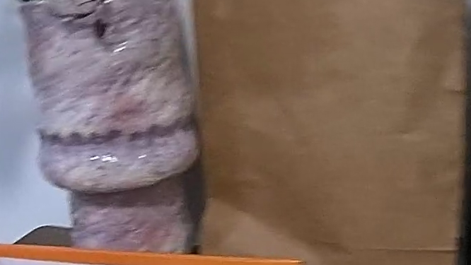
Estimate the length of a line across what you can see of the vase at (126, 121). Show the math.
True span ≈ 12.2 cm
Opposite edges: (39, 132), (193, 114)
Span in pixels = √((193 − 39)² + (132 − 114)²) = 155 px
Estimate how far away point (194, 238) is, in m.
0.461
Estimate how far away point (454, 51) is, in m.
0.324
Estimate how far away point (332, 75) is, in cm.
35.6
